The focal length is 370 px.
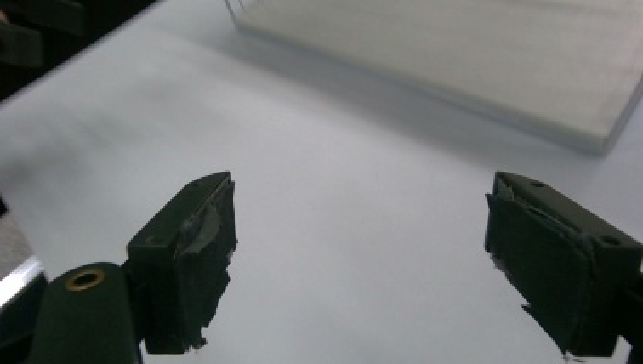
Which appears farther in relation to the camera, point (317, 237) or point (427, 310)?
point (317, 237)

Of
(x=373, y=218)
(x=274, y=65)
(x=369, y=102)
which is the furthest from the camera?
(x=274, y=65)

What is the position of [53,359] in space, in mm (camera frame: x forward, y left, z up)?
(50, 35, -23)

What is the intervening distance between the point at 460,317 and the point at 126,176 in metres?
0.30

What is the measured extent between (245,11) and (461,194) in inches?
13.49

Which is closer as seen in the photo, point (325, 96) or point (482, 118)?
point (482, 118)

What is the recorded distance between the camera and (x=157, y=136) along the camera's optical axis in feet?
1.18

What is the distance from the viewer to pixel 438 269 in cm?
22.0

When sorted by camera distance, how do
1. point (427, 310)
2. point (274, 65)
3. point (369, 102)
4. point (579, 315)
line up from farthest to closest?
1. point (274, 65)
2. point (369, 102)
3. point (427, 310)
4. point (579, 315)

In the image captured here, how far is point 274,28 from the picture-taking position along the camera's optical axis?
39.9cm

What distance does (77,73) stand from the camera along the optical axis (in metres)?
0.47

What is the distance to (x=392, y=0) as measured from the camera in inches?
14.62

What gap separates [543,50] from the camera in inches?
11.02

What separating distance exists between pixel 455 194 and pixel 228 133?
20.2 cm

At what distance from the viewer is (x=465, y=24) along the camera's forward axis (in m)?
0.32

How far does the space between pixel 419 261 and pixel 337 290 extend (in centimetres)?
5.3

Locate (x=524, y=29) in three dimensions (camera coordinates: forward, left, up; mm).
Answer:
(298, -168, 126)

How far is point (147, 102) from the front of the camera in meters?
0.40

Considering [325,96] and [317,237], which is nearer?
[317,237]

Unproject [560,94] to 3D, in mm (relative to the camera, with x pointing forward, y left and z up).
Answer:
(251, -166, 61)

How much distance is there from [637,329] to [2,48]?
329mm

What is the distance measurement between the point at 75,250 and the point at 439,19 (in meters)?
0.37

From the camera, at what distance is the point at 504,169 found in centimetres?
24.6
